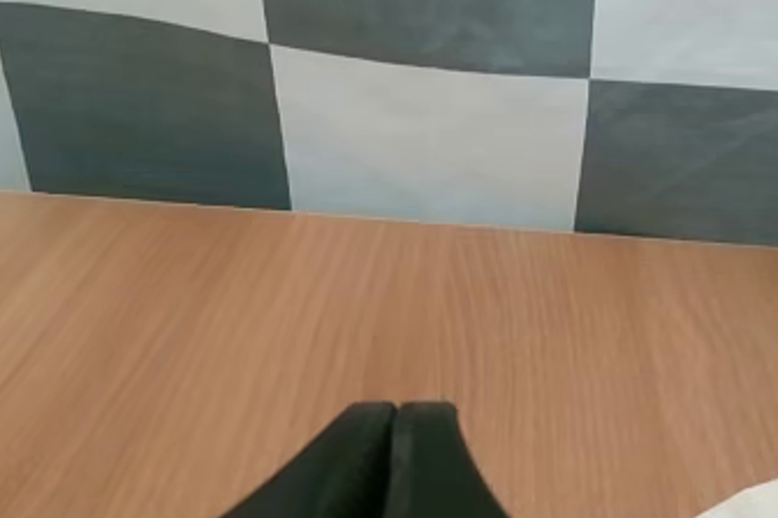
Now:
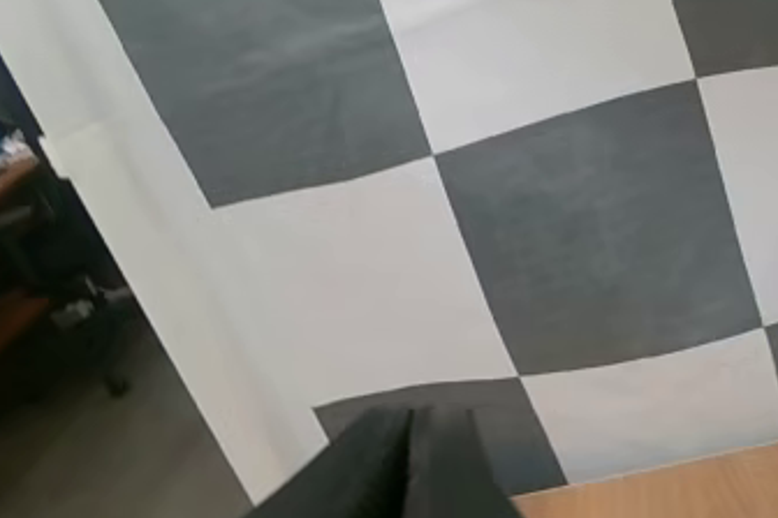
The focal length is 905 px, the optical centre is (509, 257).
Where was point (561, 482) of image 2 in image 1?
[283, 205]
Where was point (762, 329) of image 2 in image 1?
[587, 81]
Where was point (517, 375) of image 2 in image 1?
[267, 42]
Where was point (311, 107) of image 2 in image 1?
out of view
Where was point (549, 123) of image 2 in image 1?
out of view
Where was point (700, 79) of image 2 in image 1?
out of view
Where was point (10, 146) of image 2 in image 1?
out of view
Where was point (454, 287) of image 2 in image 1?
out of view
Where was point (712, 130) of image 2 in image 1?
out of view
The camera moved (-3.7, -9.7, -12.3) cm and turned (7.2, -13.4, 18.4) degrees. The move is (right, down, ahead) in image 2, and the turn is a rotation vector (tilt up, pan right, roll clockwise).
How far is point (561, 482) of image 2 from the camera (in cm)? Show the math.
Match in image 1: (283, 205)
Lens distortion: small
Corrected for the turn = (283, 205) rotated by (-7.2, 13.4, -18.4) degrees = (509, 356)
Disparity in y = 356 - 482 = -126 px
Pixels from centre = 356 - 257 = 99 px
Depth = (focal length × move down - pixels from centre × move ahead) / disparity = (905 × (-9.7) - 99 × (-12.3)) / (-126) = (-8778.5 - (-1217.7)) / (-126) = -7560.8 / (-126) = 60.0 cm
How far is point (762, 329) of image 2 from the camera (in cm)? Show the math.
Match in image 1: (587, 81)
Lens distortion: small
Corrected for the turn = (587, 81) rotated by (-7.2, 13.4, -18.4) degrees = (758, 140)
Disparity in y = 140 - 329 = -189 px
Pixels from centre = 140 - 257 = -117 px
Depth = (focal length × move down - pixels from centre × move ahead) / disparity = (905 × (-9.7) - (-117) × (-12.3)) / (-189) = (-8778.5 - 1439.1) / (-189) = -10217.6 / (-189) = 54.1 cm
